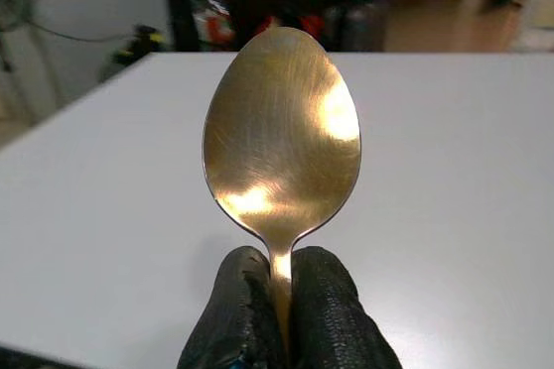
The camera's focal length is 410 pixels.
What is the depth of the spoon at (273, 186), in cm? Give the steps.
Actual span ≈ 4.0 cm
Edge pixels: (204, 161), (337, 210)
Span in pixels = sqrt((337 - 204)^2 + (210 - 161)^2) = 142 px
Depth = focal length * actual span / span in pixels = 410 * 4.0 / 142 = 11.5 cm
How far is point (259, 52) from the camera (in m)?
0.117
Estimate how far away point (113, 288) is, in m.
0.290
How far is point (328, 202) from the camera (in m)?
0.110
